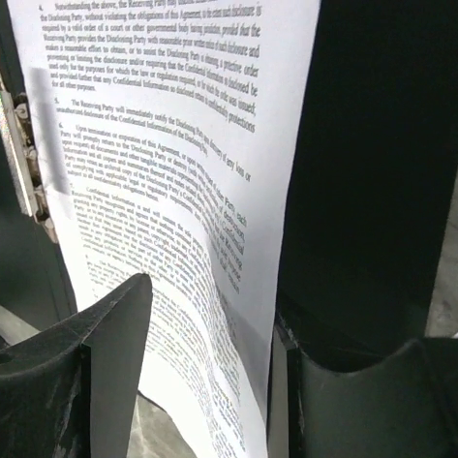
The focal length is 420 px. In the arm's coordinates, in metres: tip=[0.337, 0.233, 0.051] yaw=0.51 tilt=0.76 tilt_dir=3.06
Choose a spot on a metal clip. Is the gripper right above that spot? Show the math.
Metal clip: at (12, 113)
Spot straight below the gripper: (261, 241)
Offset right in the image ≈ -0.149 m
Offset up in the image ≈ 0.037 m
Image right, in the arm's axes = (cos(yaw), sin(yaw)) = (cos(0.51), sin(0.51)) = (0.873, 0.488)
Image up, in the arm's axes = (-sin(yaw), cos(yaw)) = (-0.488, 0.873)
Move = offset right * image right + offset up * image up = -0.149 * (0.873, 0.488) + 0.037 * (-0.488, 0.873) = (-0.148, -0.040) m
New position = tip + move = (0.337, 0.233) + (-0.148, -0.040) = (0.189, 0.193) m
Distance to move = sqrt((-0.148)^2 + (-0.040)^2) = 0.153 m
Lined up (within 0.02 m)? 0.153 >= 0.02, so no
